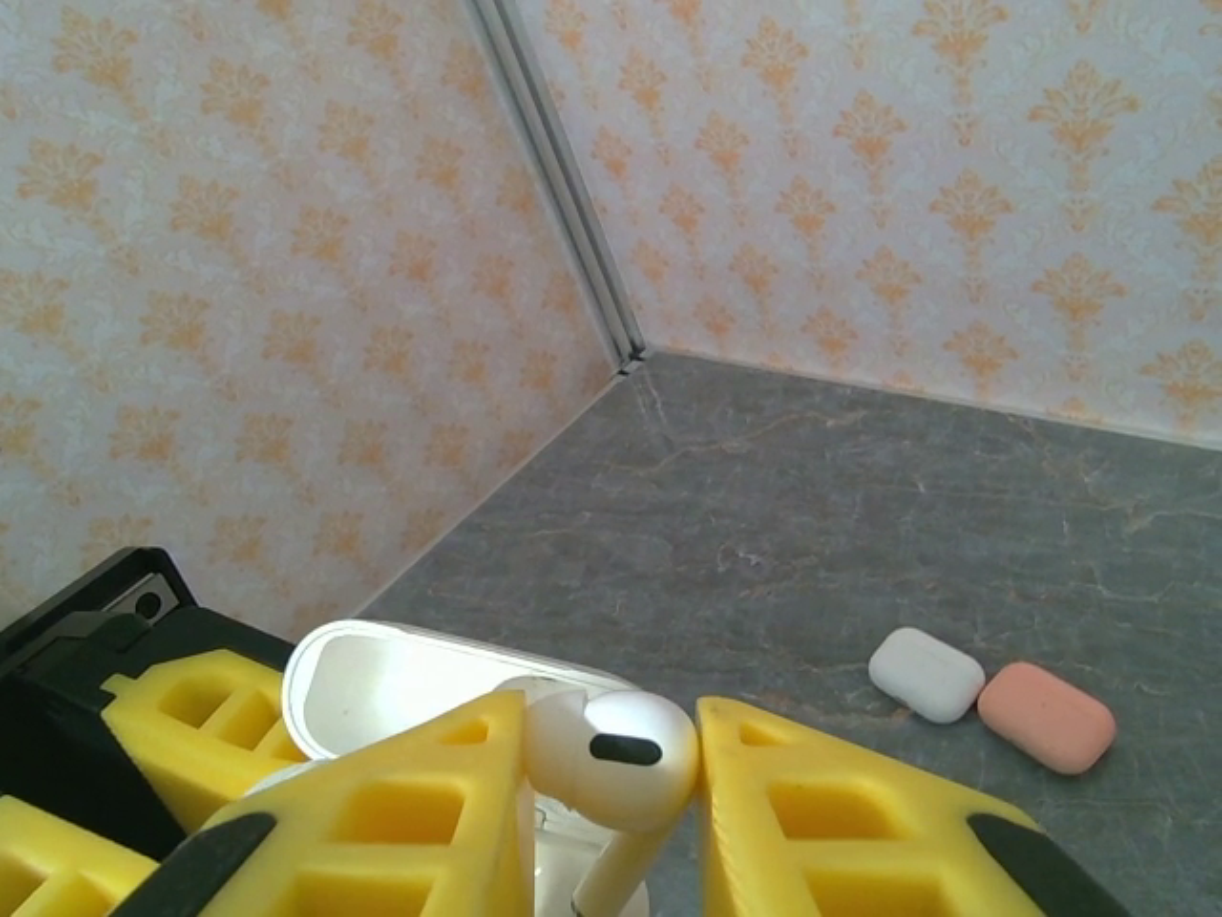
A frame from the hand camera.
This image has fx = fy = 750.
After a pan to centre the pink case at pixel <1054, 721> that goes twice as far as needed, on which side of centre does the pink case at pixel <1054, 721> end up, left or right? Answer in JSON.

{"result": "left"}

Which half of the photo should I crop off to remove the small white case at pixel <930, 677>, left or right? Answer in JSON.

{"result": "right"}

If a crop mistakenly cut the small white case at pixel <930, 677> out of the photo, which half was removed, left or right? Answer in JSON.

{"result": "right"}

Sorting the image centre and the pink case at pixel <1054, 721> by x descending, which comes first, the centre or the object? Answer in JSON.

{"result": "the object"}

